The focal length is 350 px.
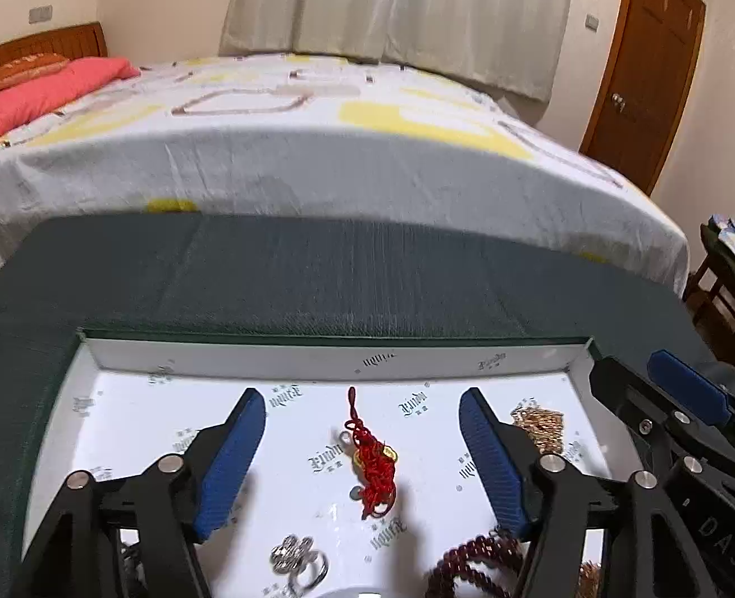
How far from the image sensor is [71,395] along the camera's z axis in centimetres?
13.3

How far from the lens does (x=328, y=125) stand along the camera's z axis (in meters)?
0.357

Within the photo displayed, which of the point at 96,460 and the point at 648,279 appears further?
the point at 648,279

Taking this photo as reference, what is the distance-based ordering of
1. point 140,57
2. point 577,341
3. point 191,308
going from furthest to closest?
point 140,57
point 191,308
point 577,341

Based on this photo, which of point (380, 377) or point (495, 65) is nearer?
point (380, 377)

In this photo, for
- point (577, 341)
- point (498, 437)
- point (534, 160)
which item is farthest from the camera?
point (534, 160)

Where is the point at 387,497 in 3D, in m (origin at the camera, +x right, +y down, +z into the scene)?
(0.010, 0.094, 0.145)

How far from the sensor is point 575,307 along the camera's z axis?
1.010 ft

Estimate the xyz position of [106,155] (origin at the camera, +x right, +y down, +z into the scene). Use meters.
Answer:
(-0.339, -0.190, 0.329)

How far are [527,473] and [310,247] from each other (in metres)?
0.284

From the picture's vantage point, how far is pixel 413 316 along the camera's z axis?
271 mm

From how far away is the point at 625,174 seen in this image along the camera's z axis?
176.6cm

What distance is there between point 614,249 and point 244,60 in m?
1.487

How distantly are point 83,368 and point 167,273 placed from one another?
0.136 metres

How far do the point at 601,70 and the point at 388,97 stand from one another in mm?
1797

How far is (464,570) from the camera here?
116 millimetres

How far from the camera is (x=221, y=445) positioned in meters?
0.079

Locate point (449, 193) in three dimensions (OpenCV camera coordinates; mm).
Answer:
(94, -121, 378)

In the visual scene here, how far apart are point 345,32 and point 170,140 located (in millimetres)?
1402

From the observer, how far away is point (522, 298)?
12.09 inches

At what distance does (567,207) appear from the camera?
387 mm

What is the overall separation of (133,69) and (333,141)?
1.385m

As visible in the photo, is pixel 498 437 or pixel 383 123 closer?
pixel 498 437
